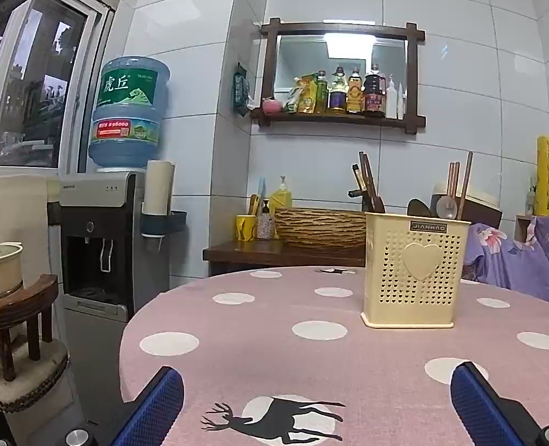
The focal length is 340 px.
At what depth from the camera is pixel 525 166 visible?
1.273m

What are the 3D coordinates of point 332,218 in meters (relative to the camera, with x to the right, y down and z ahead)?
(0.184, -0.017, 1.063)

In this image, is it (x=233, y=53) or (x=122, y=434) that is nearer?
(x=122, y=434)

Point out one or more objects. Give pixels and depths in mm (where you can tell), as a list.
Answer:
- water dispenser (109, 238)
- cream perforated utensil holder (416, 276): 416 mm
- woven basket (319, 227): 1077 mm
- round pink polka-dot table (316, 369): 309 mm

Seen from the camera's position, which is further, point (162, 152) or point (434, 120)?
point (434, 120)

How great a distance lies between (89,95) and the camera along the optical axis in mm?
1129

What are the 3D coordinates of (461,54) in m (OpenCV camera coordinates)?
(0.876, -0.879, 1.318)

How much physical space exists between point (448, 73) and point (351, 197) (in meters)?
0.797

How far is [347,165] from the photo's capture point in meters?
1.476

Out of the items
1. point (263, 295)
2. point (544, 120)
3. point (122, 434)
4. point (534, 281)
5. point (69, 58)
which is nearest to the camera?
point (122, 434)

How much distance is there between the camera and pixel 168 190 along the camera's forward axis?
1.008 metres

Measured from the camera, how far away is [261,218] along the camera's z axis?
141.5cm

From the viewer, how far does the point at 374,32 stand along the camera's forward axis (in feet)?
4.501

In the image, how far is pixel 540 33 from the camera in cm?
117.5

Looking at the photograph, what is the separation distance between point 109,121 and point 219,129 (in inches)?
16.24

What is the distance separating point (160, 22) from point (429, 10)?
1.285 m

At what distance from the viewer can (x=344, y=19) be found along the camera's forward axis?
1.440 m

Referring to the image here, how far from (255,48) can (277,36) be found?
0.138 metres
